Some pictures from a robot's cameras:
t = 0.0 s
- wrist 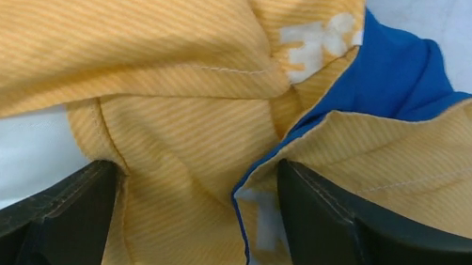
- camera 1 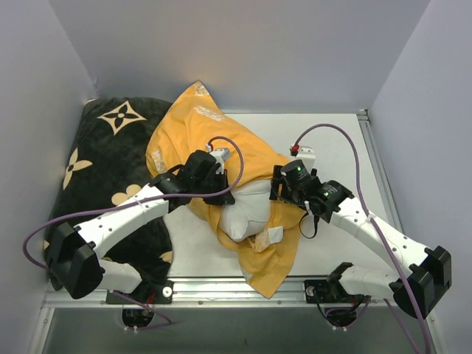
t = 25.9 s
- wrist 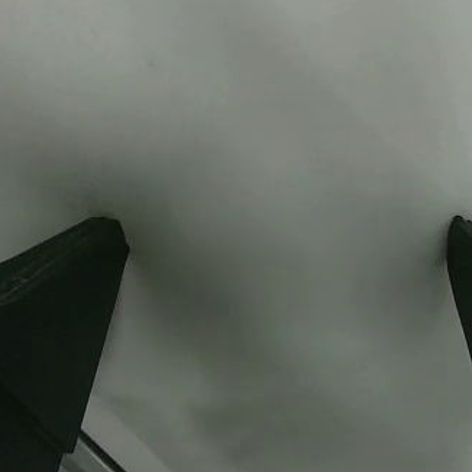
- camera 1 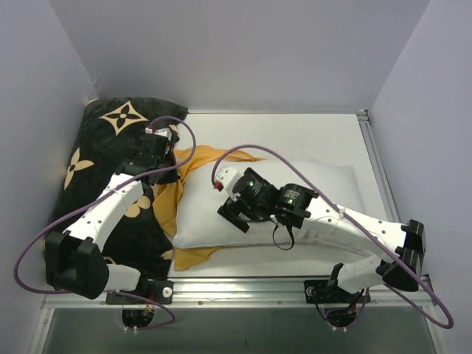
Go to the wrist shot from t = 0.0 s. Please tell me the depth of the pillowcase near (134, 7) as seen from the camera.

It's about 4.1 inches away.

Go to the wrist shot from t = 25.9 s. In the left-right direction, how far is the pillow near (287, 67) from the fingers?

0.1 inches to the right, more or less.

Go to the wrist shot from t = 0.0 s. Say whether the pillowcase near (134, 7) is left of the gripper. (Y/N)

Y

